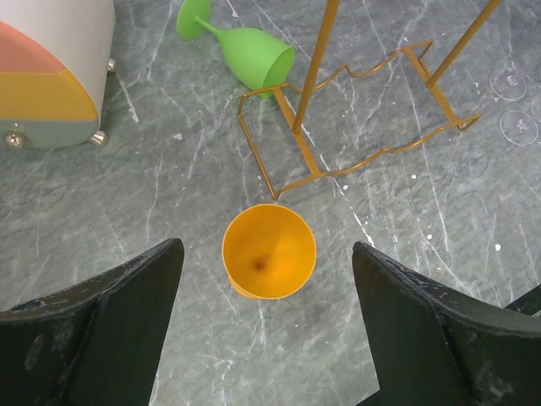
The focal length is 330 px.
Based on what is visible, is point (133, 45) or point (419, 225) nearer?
point (419, 225)

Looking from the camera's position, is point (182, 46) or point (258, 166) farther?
point (182, 46)

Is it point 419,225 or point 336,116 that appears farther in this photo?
point 336,116

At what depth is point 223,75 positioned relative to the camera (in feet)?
1.735

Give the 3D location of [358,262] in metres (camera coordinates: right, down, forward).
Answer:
(0.038, 0.024, 0.141)

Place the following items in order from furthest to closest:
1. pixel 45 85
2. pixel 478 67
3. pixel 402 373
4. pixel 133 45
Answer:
1. pixel 478 67
2. pixel 133 45
3. pixel 45 85
4. pixel 402 373

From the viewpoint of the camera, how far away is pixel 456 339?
68mm

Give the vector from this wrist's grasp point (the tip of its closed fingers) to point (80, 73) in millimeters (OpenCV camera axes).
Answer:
(-194, -154, 186)

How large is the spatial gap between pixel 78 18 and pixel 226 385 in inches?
17.40

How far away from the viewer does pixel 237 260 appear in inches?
13.61

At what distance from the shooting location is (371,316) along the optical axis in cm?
12.3

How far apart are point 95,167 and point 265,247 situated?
27.8cm

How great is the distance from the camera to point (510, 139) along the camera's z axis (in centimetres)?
54.6

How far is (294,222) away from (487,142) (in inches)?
16.62

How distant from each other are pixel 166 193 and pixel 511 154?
552 mm

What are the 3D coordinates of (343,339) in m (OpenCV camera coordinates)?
(0.097, 0.175, 0.430)

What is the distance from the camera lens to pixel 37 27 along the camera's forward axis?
0.936 ft

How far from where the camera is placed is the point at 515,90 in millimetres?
578

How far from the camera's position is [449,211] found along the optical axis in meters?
0.498

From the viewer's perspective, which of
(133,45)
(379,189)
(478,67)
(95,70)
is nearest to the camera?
(95,70)

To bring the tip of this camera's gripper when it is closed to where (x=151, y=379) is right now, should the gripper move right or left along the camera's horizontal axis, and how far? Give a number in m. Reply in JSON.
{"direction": "left", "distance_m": 0.043}

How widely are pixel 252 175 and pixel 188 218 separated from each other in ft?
0.359

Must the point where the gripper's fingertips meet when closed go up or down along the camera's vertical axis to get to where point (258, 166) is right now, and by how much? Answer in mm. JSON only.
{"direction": "up", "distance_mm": 76}

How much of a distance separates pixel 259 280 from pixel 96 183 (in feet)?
0.879

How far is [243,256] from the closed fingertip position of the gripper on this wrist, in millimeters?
224

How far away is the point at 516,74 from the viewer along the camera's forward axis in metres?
0.590

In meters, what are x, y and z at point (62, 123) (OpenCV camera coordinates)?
(-0.245, -0.097, 0.387)
